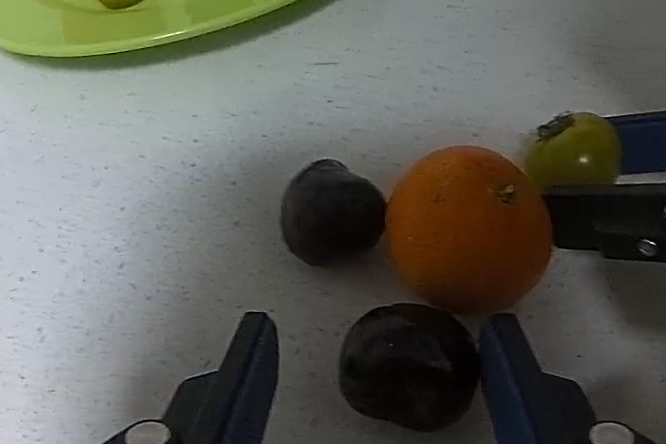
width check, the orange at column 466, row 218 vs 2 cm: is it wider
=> Yes.
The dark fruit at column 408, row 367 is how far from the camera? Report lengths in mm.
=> 113 mm.
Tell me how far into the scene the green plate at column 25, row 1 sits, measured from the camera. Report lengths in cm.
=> 20.8 cm.
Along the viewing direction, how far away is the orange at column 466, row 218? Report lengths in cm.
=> 12.6 cm.
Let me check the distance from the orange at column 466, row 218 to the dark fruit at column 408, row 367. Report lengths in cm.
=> 3.5 cm.
